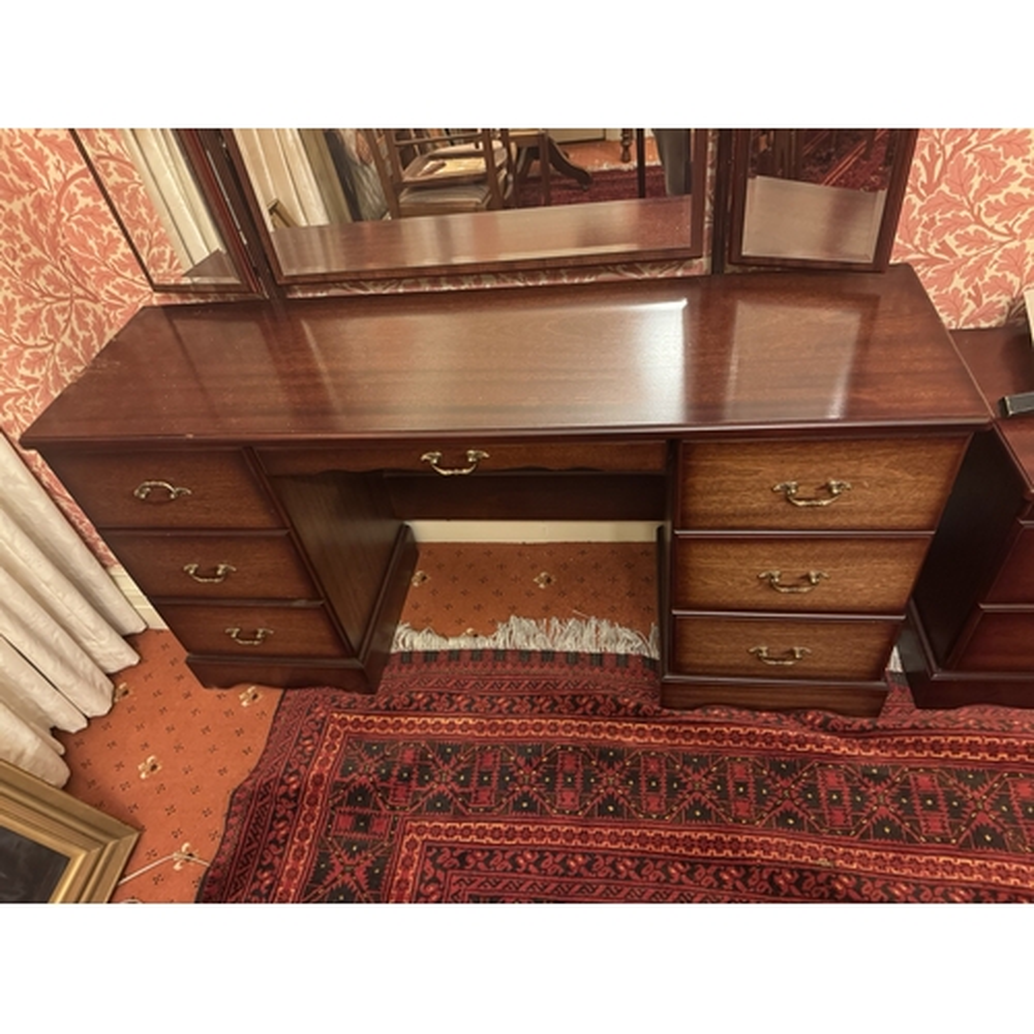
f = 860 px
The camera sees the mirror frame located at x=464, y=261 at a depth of 60 inches.
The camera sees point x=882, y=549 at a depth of 53 inches.
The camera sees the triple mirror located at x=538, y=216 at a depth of 59 inches.
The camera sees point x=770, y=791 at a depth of 62 inches.
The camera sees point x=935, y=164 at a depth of 54 inches.
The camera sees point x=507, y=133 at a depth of 54 inches.
